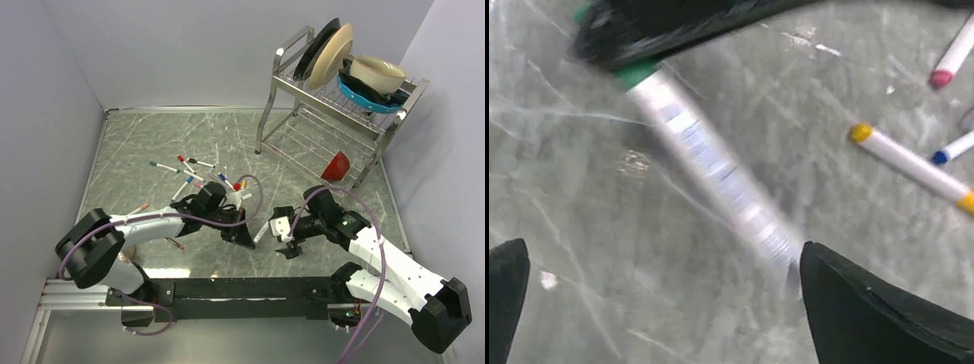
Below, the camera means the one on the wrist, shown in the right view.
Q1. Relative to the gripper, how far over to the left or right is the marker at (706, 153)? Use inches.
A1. I'd say 0.6 in to the right.

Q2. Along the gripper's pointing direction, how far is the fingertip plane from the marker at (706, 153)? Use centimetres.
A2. About 2.8 cm, forward only.

